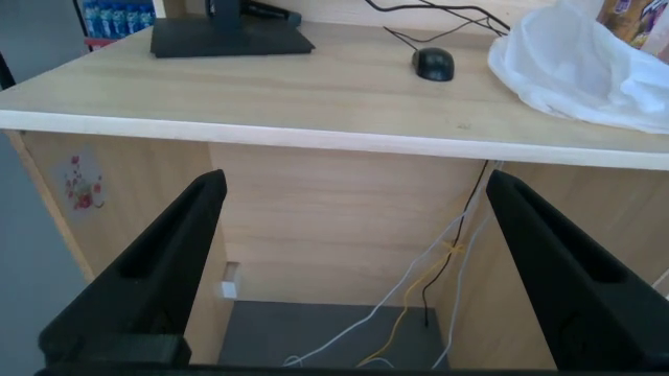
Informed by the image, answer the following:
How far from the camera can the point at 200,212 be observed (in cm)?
10.6

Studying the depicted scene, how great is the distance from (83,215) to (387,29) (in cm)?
59.7

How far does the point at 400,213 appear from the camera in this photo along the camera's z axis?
96.3cm

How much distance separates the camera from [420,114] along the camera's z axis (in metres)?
0.367

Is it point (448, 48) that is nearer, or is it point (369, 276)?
point (448, 48)

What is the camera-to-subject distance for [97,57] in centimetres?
44.5

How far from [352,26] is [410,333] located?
37.65 inches

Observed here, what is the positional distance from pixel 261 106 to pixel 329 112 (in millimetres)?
72

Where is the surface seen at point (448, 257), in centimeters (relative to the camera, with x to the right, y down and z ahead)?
(36.7, 18.5, 106.1)

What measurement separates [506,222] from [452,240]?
0.953 metres

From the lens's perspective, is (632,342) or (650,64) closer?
(632,342)

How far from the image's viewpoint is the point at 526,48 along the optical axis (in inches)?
16.26

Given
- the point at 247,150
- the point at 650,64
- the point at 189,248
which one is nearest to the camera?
the point at 189,248

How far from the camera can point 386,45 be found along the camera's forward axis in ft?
1.899

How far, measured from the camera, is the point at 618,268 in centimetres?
8.5

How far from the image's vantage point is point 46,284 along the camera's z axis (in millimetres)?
1169

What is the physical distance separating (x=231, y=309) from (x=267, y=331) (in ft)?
0.479

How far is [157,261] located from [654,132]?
0.474m

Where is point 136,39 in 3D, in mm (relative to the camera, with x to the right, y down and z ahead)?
(-295, -243, 517)

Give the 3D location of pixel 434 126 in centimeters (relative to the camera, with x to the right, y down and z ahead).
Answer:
(10.4, -7.1, 34.3)

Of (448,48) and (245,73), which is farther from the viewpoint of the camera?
(448,48)

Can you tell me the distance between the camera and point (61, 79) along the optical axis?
14.86 inches

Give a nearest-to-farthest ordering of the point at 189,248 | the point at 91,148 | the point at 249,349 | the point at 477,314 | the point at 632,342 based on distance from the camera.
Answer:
1. the point at 632,342
2. the point at 189,248
3. the point at 91,148
4. the point at 477,314
5. the point at 249,349
